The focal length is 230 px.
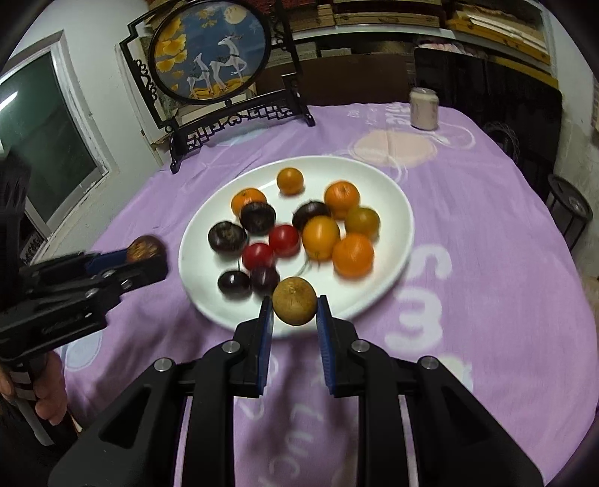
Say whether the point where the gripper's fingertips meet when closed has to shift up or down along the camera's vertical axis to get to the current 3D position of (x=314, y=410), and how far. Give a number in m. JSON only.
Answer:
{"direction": "down", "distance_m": 0.087}

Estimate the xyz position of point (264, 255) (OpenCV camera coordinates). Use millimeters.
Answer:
(-30, 10, 215)

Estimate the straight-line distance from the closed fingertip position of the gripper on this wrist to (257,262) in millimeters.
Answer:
94

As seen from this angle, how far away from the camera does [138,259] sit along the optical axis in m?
0.13

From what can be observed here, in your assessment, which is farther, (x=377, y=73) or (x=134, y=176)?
(x=134, y=176)

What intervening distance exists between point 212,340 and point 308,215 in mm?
155

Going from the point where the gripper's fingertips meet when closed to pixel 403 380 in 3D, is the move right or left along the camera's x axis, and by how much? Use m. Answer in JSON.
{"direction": "right", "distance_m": 0.035}

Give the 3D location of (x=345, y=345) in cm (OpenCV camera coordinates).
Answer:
(1.8, 3.8, 8.0)

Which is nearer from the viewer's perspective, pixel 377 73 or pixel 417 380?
pixel 417 380

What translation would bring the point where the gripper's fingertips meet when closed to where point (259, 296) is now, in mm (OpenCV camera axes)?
(-34, 10, 73)

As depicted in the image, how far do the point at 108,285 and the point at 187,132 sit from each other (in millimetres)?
574

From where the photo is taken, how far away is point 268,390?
157 mm

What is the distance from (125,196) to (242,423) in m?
1.46

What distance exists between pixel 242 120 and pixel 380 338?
596mm

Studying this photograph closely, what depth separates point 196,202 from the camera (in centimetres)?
36.3

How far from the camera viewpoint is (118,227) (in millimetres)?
398

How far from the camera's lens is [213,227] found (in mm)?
241

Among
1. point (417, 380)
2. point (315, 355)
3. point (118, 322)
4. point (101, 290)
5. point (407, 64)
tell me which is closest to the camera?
point (417, 380)

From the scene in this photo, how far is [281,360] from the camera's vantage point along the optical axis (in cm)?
17.4

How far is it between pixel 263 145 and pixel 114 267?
44.5 cm

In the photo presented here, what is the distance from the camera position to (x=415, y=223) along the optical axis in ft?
0.77

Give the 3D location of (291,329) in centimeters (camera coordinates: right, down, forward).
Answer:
(-0.4, 6.0, 15.6)

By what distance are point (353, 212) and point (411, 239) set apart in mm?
62

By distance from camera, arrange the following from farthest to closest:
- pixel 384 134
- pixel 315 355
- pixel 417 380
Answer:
pixel 384 134
pixel 315 355
pixel 417 380

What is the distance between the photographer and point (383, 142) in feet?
1.25

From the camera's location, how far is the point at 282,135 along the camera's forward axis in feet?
1.65
